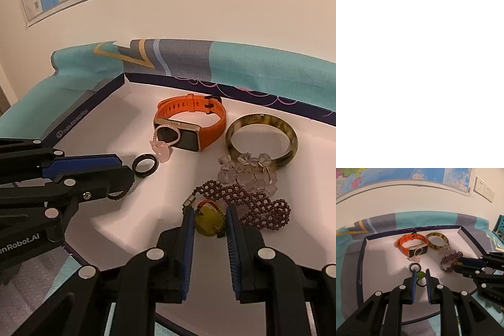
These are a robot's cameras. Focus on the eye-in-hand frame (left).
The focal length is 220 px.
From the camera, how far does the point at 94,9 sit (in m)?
0.32

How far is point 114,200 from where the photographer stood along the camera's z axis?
0.576 feet

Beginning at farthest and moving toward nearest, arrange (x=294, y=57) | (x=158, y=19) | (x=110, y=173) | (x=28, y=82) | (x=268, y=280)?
(x=28, y=82)
(x=158, y=19)
(x=294, y=57)
(x=110, y=173)
(x=268, y=280)

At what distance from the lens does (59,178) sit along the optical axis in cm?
12.0

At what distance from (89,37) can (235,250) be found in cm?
46.4

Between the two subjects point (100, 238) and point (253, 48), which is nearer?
point (100, 238)

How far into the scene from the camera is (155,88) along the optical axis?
0.25 metres

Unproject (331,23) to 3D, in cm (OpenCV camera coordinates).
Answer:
(16.3, -15.3, 14.6)

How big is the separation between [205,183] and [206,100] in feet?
0.31

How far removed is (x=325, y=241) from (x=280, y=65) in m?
0.19

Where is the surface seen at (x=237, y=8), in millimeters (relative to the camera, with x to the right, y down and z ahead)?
(73, -187, 201)

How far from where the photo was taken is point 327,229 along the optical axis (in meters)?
0.12

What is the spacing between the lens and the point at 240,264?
74 millimetres

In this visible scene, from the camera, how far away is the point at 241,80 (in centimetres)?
24.6

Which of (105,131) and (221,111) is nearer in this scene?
(221,111)

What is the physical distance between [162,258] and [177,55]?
0.27m

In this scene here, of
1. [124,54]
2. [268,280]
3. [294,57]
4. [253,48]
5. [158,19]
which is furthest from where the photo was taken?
[124,54]

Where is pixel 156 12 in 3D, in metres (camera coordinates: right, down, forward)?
(-0.027, -0.223, 0.265)

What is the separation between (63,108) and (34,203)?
253mm

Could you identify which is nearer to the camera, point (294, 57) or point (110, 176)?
point (110, 176)

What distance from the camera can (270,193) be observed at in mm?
136

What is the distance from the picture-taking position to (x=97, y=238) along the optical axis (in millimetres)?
158

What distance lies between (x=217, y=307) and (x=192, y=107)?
7.11 inches
